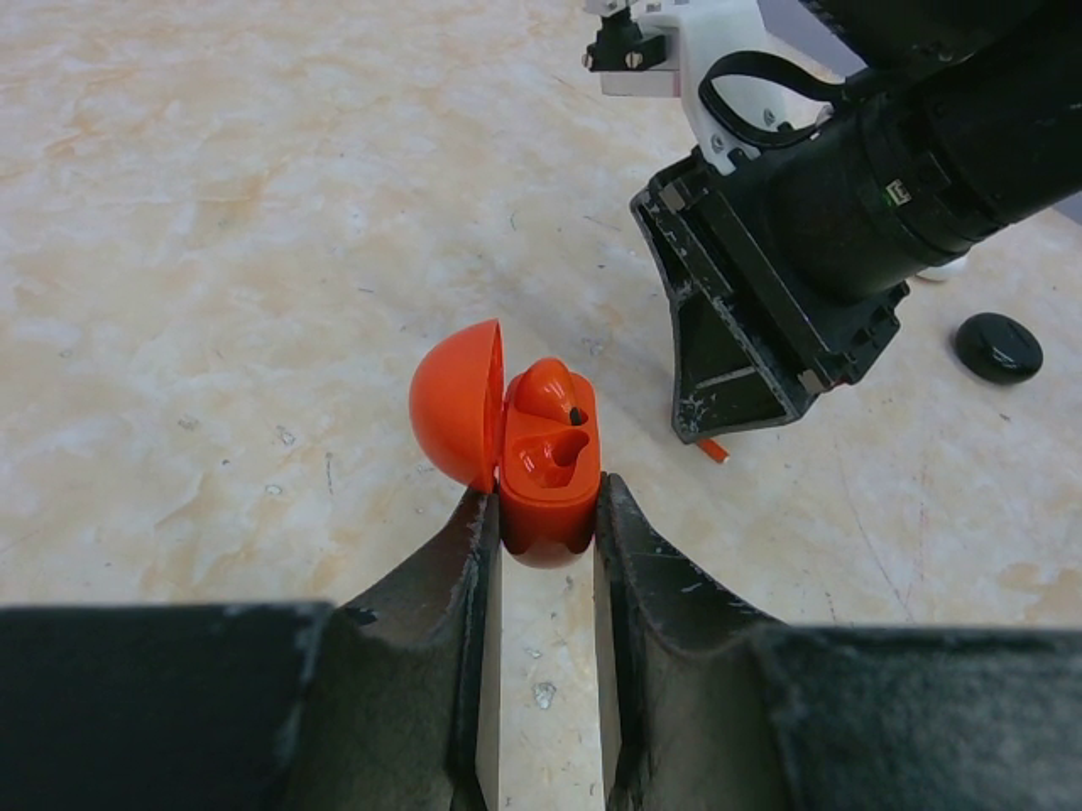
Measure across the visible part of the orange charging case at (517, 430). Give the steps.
True size ≈ 4.6 cm
Edge pixels: (441, 341), (592, 517)
Size in pixels = √((592 − 441)² + (517 − 341)²) = 232 px
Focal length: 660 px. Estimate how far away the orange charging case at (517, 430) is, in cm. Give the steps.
Distance = focal length × true size / size in pixels = 660 × 4.6 / 232 = 13.1 cm
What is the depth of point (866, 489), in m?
0.324
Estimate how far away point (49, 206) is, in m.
0.316
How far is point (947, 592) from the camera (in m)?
0.299
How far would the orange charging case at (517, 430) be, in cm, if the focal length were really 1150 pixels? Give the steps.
Distance = focal length × true size / size in pixels = 1150 × 4.6 / 232 = 22.8 cm
